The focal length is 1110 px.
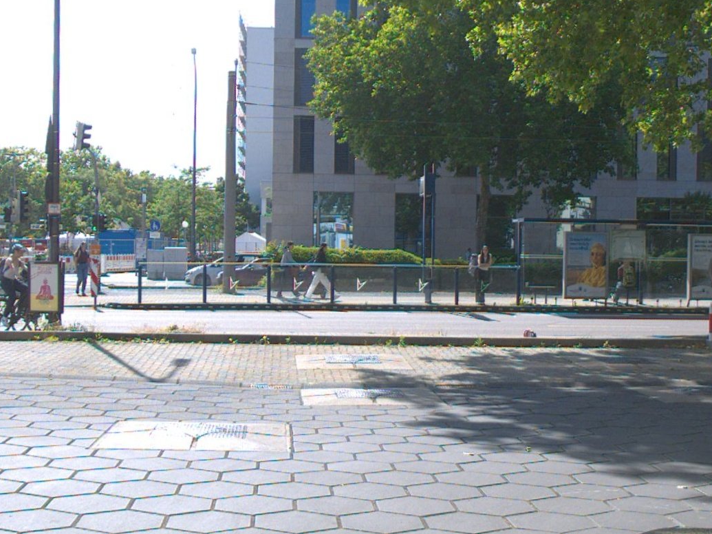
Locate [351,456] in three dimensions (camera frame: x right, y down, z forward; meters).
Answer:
(-0.03, 1.39, 8.58)

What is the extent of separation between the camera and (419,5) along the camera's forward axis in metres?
17.2

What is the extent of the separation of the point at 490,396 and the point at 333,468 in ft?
15.0

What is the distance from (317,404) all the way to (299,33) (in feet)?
190

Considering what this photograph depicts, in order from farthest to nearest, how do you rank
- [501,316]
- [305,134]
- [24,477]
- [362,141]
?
[305,134] → [362,141] → [501,316] → [24,477]

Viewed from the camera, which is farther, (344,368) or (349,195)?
(349,195)

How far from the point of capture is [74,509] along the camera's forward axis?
262 inches

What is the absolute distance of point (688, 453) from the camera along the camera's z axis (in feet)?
29.3

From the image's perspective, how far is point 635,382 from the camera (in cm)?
1381

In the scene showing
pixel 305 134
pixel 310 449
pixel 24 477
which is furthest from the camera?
pixel 305 134

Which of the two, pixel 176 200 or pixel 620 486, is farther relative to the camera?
pixel 176 200

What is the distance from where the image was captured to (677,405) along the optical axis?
1163 centimetres

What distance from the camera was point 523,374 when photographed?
565 inches

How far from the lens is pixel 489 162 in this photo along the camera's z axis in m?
55.4

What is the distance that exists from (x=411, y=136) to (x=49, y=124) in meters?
34.9

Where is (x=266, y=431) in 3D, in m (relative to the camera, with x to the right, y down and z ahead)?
(-0.78, 1.37, 9.78)

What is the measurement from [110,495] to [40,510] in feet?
1.97

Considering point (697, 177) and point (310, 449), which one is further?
point (697, 177)

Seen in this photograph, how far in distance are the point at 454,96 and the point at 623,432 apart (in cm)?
4375

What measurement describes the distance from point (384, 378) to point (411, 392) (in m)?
1.33

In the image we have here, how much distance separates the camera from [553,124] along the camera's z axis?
5140 centimetres

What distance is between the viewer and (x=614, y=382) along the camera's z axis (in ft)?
45.1

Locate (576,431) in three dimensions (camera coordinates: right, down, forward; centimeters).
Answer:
(201, 142, 1007)
